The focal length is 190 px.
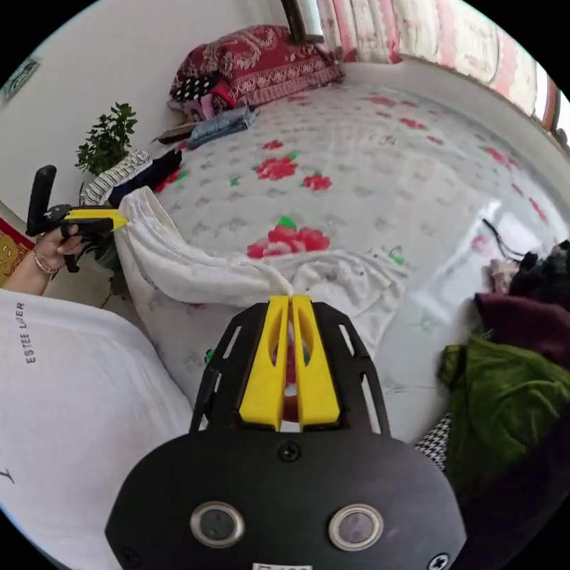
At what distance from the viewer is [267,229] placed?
1.819 feet

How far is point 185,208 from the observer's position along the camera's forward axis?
0.694 metres

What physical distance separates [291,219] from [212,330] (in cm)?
37.8

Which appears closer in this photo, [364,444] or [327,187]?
[364,444]

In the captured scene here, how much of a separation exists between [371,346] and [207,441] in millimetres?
393

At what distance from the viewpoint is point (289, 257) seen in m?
0.482

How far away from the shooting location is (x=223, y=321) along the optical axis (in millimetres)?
445

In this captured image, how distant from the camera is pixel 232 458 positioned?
3.9cm

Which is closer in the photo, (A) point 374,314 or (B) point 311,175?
(A) point 374,314

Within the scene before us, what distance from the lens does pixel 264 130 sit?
904 millimetres

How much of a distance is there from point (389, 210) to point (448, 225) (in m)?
0.200

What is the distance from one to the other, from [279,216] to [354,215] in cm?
22.0

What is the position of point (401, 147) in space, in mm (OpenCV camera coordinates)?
(528, -634, 675)

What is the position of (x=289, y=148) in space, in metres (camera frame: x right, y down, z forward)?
(0.021, -0.613, 0.760)

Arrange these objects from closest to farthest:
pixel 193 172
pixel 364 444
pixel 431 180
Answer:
1. pixel 364 444
2. pixel 431 180
3. pixel 193 172

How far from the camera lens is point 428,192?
1.759 feet

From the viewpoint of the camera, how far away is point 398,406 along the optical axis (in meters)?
0.310

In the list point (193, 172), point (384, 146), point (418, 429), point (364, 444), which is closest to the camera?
point (364, 444)

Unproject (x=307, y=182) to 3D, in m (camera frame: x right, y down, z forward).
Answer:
(0.077, -0.356, 0.627)

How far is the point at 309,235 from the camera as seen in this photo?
0.520 m

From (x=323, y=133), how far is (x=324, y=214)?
59.6cm

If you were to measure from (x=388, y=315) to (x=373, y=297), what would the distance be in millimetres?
52

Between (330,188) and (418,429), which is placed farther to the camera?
(330,188)
